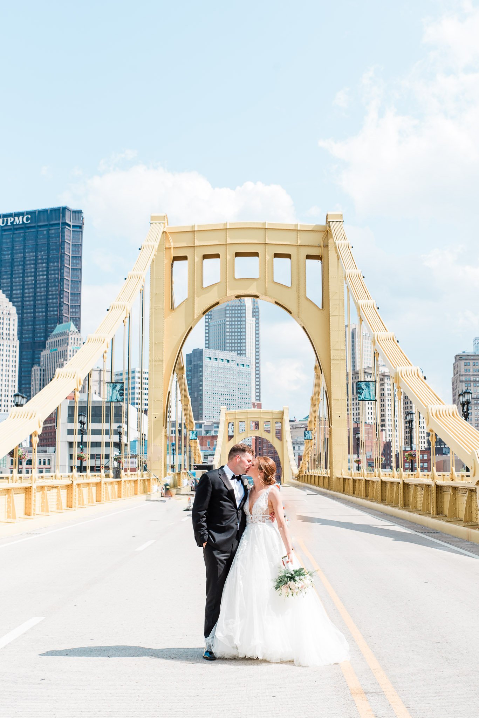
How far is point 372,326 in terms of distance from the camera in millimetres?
30828

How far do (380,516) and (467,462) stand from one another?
6.85 metres

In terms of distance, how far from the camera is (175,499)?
121ft

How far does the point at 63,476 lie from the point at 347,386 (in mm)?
20610

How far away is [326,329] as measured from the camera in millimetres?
42000

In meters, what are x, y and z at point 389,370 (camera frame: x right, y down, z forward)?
(5.10, 0.39, 24.92)

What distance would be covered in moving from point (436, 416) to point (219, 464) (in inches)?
2291

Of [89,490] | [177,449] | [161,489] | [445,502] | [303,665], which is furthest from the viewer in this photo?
[177,449]

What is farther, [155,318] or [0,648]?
[155,318]

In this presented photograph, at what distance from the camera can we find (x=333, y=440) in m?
39.1

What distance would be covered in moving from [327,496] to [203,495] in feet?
108

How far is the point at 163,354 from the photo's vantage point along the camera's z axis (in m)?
40.8

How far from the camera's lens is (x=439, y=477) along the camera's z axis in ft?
80.4

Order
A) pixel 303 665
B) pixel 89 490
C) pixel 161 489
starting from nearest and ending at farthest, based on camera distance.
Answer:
pixel 303 665
pixel 89 490
pixel 161 489

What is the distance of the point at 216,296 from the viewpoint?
140 feet

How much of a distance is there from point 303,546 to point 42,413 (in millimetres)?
9413

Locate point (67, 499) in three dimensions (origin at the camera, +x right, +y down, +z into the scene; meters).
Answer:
(-5.41, 4.40, 23.06)

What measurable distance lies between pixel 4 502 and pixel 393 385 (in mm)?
13540

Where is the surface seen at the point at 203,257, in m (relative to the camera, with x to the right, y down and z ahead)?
(-2.10, -5.95, 43.16)

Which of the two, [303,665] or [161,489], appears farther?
[161,489]

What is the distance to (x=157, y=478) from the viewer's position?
1516 inches

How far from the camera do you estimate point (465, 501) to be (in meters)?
16.3

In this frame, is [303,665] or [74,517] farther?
[74,517]
